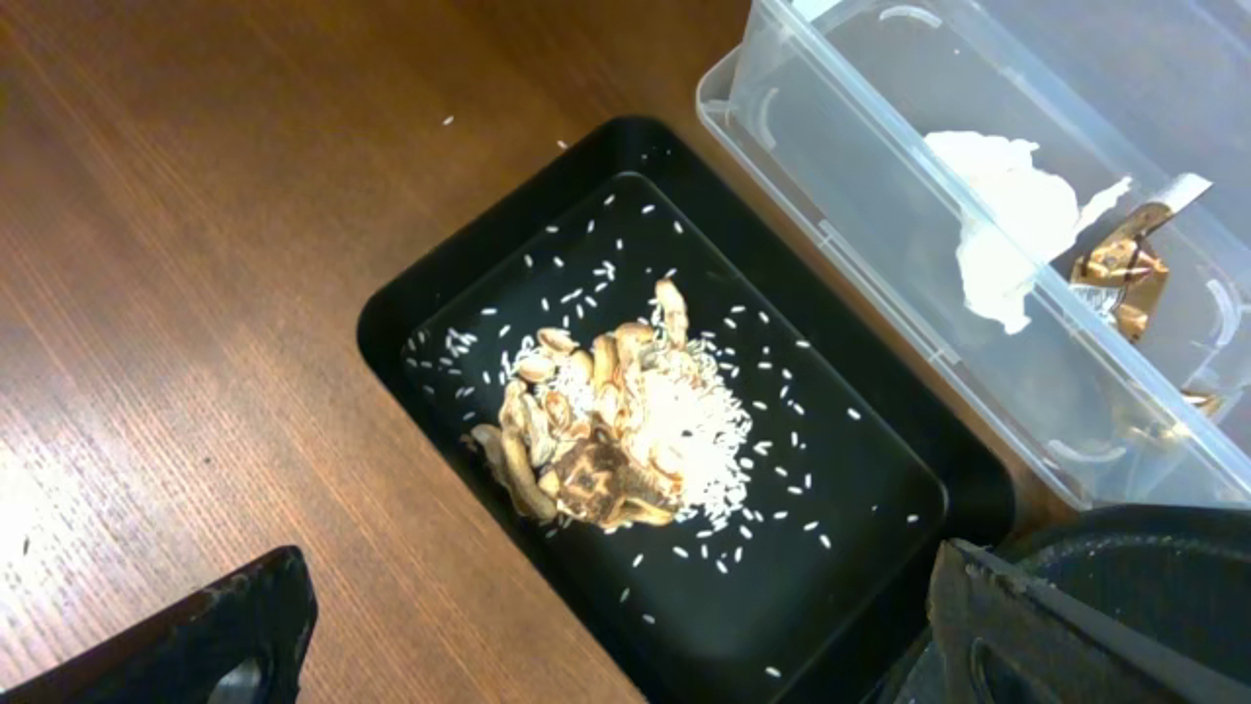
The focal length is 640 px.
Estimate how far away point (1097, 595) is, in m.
0.315
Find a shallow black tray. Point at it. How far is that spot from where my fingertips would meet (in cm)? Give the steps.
Where the fingertips would meet: at (620, 578), depth ≈ 9.5 cm
Shallow black tray: at (814, 607), depth ≈ 30.6 cm
Ahead = object depth - fingertip depth = 30.6 - 9.5 = 21.1 cm
Right of the fingertips ≈ 9.2 cm
Down from the fingertips ≈ 8.9 cm
Total distance = sqrt(ahead^2 + right^2 + down^2) = sqrt(21.1^2 + 9.2^2 + 8.9^2) = 24.7 cm
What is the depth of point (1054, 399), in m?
0.302
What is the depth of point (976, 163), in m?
0.337
